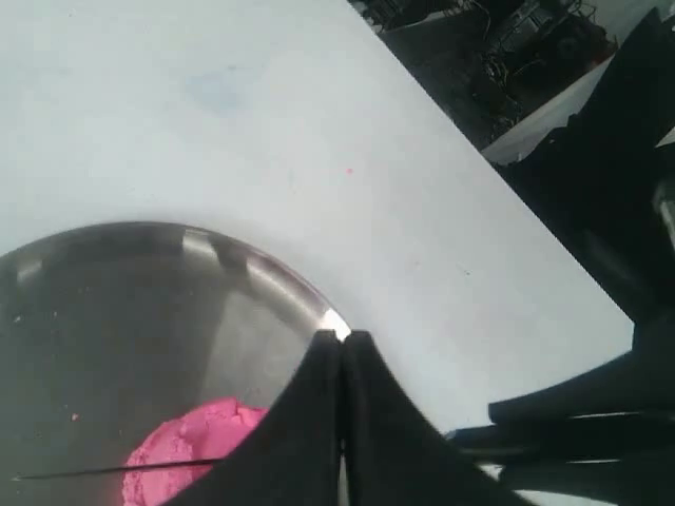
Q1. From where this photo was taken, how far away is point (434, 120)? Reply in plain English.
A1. Depth: 632 mm.

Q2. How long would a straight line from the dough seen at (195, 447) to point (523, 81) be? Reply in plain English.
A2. They're about 3409 mm apart.

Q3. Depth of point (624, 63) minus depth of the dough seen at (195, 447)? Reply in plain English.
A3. About 1075 mm further away.

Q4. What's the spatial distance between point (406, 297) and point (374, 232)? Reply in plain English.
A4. It comes to 61 mm.

